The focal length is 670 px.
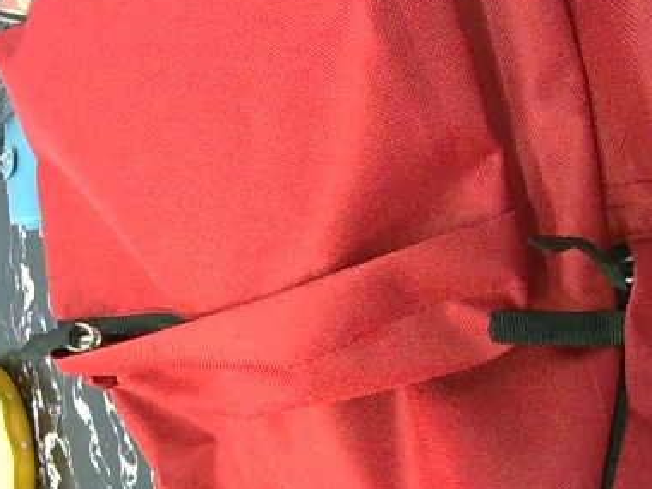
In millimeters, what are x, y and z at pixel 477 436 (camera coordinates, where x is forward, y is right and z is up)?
(204, 47, -60)

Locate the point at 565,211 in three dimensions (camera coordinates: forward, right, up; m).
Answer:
(0.197, 0.071, 0.010)

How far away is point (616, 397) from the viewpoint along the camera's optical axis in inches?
7.94

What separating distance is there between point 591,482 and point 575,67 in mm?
124

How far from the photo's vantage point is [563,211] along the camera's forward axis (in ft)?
0.65

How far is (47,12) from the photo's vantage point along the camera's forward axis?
0.965ft

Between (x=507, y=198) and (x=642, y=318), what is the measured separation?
5.2cm

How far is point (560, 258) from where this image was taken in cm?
19.9

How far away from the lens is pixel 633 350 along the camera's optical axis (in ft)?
0.62

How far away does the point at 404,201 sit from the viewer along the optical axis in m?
0.20

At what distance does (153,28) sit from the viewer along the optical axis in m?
0.24

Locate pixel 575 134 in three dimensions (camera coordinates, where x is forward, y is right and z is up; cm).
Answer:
(19.1, 7.1, 3.1)

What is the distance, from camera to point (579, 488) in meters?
0.20

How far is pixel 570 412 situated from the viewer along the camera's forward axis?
0.657ft

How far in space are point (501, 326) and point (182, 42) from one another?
14.2 centimetres
